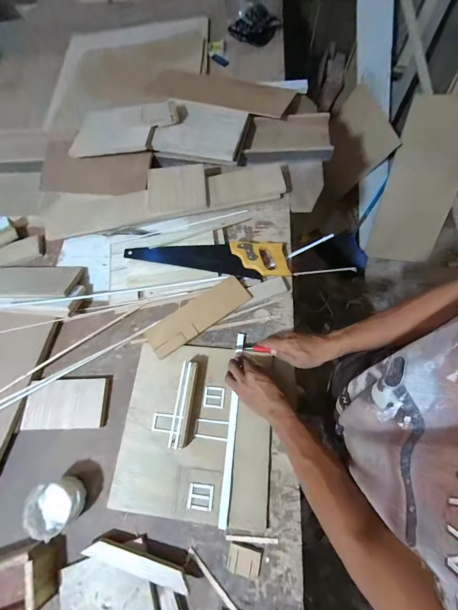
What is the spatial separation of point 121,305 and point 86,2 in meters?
1.50

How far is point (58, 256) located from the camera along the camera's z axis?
0.74 metres

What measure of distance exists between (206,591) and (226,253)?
0.67 m

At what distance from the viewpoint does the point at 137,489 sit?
0.51 metres

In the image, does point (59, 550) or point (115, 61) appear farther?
point (115, 61)

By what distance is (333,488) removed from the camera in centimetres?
31.0

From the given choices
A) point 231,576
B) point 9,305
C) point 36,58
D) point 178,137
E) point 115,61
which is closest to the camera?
point 231,576

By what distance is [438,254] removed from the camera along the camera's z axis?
1479 millimetres

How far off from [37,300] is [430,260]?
184.0 centimetres

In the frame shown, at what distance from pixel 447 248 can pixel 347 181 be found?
0.73m

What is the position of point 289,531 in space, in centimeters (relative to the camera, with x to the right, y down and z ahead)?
(11.2, 42.3, 47.9)

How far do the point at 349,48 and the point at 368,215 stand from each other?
3.088ft

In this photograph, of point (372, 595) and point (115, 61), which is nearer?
point (372, 595)

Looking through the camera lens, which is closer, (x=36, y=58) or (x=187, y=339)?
(x=187, y=339)

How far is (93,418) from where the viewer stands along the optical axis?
55.9cm

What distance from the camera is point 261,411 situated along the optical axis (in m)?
0.50

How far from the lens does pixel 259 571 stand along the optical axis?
460mm

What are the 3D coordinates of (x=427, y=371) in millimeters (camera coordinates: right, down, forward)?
(192, 65, 248)

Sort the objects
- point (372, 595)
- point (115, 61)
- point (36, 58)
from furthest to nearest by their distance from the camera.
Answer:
point (36, 58) → point (115, 61) → point (372, 595)

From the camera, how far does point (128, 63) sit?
903 millimetres

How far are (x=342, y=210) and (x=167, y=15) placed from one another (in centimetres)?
139.8

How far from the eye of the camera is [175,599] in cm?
44.2

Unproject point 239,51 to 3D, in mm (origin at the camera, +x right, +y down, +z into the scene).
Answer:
(40, -988, 1001)
